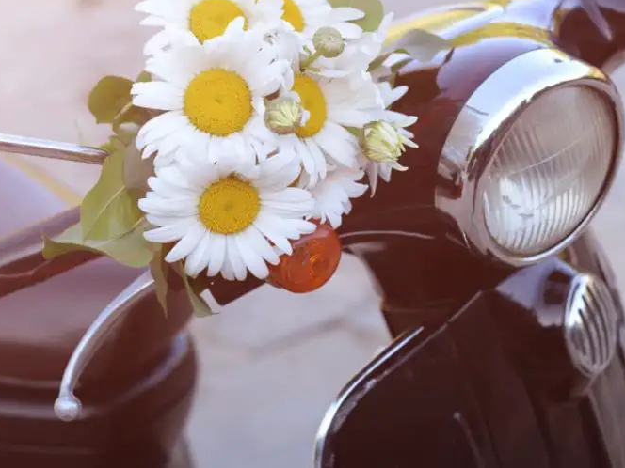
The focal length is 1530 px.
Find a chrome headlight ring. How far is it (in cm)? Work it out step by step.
Position in the image: (492, 133)
Edges: (459, 231), (566, 54)
Apparent size = √((566 − 459)² + (231 − 54)²) = 207 px
Actual size ≈ 13.6 cm
Distance = focal length × actual size / apparent size = 1530 × 13.6 / 207 = 100.5 cm
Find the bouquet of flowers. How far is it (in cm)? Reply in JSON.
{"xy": [246, 118], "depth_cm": 91.6}
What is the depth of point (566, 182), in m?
1.060
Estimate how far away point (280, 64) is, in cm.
91.0
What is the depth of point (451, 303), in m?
1.119
